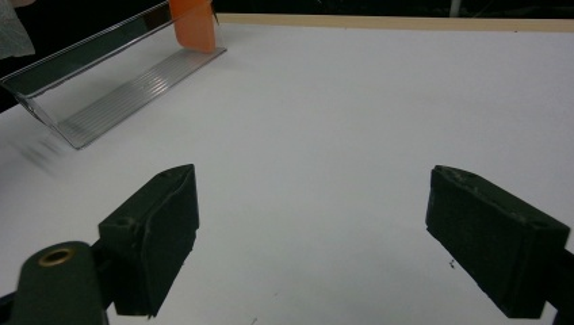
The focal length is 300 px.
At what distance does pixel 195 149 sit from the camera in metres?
0.288

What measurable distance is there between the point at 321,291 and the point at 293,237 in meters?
0.041

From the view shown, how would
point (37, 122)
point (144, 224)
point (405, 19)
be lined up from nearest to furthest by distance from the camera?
1. point (144, 224)
2. point (37, 122)
3. point (405, 19)

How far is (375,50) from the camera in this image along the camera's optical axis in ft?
1.175

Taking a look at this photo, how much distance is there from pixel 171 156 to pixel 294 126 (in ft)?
0.407

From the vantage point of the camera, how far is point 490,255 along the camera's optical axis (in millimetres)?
73

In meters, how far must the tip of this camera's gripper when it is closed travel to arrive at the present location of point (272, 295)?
0.096

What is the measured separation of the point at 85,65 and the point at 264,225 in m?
0.283

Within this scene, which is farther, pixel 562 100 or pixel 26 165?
pixel 26 165

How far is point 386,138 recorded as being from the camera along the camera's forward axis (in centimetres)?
24.7

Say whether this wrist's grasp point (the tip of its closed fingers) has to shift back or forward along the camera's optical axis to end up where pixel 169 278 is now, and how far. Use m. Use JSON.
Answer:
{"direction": "back", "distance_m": 0.039}

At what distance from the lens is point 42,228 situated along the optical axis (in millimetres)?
252

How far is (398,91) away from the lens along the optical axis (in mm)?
290

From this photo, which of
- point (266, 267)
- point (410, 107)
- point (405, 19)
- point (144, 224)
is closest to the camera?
point (144, 224)

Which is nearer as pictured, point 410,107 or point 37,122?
point 410,107

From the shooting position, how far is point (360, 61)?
34.6 centimetres

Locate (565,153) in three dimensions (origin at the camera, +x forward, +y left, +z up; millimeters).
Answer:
(202, -193, 6)

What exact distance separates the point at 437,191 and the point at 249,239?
141 millimetres

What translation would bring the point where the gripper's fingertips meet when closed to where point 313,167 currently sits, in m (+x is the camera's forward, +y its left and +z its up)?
(0.128, -0.013, 0.002)

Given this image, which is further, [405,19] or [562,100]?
[405,19]

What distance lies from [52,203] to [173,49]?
0.903 ft

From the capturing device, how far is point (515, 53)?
0.296 metres

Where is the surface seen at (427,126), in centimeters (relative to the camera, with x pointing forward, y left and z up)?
(24.7, -11.9, 3.0)

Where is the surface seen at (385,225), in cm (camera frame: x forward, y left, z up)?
(19.1, -6.4, -4.1)

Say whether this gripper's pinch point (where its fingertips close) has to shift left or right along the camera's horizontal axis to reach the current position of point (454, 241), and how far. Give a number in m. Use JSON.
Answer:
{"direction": "right", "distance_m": 0.041}

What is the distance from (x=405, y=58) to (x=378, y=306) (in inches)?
10.75

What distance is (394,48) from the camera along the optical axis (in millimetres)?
354
